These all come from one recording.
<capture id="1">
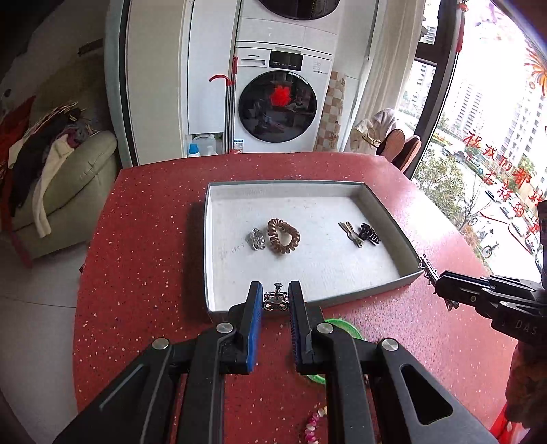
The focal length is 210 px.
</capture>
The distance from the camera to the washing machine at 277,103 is 109.5 cm.
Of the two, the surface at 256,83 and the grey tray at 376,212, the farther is the surface at 256,83.
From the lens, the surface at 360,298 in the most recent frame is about 24.5 cm away.
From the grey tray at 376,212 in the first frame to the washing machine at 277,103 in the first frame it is 107.0 cm.
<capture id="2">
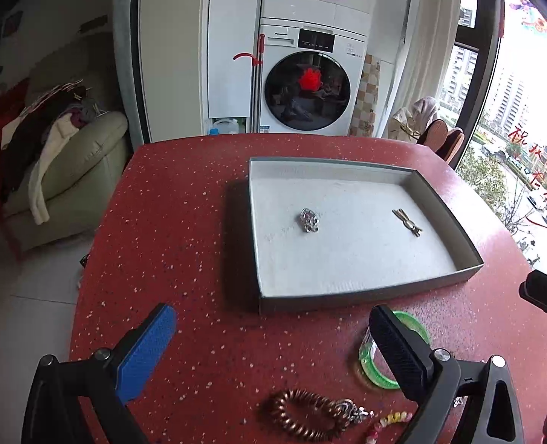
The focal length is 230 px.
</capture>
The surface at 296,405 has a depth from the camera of 13.5 cm.
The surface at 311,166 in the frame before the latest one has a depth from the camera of 46.2 cm.
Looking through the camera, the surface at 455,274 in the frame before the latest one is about 13.8 cm away.
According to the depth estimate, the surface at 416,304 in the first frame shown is 24.3 cm from the camera.
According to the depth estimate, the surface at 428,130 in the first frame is 89.5 cm from the camera.
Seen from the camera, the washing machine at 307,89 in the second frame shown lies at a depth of 112.6 cm.
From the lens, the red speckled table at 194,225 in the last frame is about 26.2 cm away.
